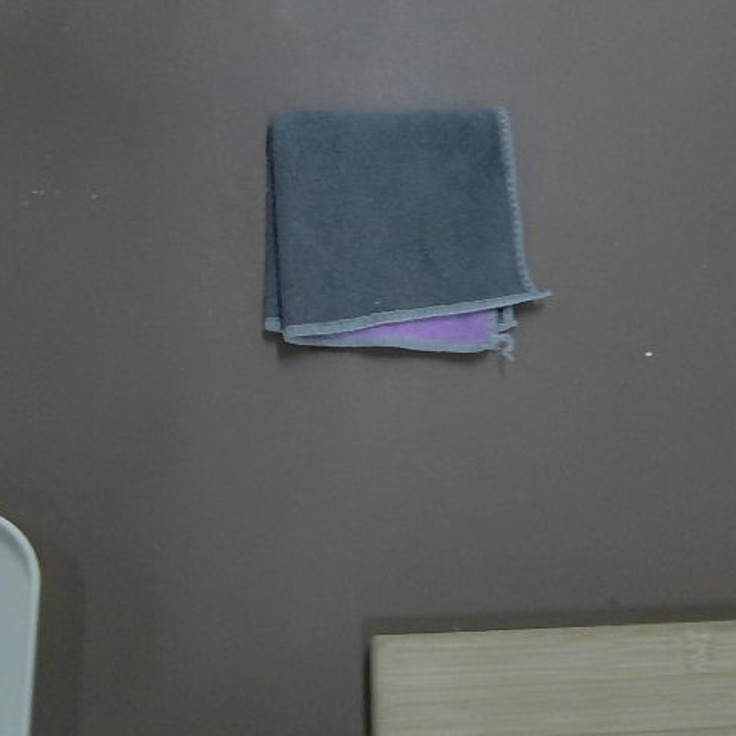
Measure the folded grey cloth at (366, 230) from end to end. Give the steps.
Physical span ≈ 12.9 cm
Endpoints: (268, 228), (522, 235)
Span in the image = √((522 − 268)² + (235 − 228)²) = 254 px
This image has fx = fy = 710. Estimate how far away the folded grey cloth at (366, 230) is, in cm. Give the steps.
Depth = focal length × physical span / span in the image = 710 × 12.9 / 254 = 36.1 cm
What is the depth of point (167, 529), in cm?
32.5
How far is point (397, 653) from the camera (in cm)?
30.8
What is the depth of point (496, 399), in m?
0.35
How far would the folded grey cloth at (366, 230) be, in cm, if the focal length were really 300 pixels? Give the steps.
Depth = focal length × physical span / span in the image = 300 × 12.9 / 254 = 15.2 cm
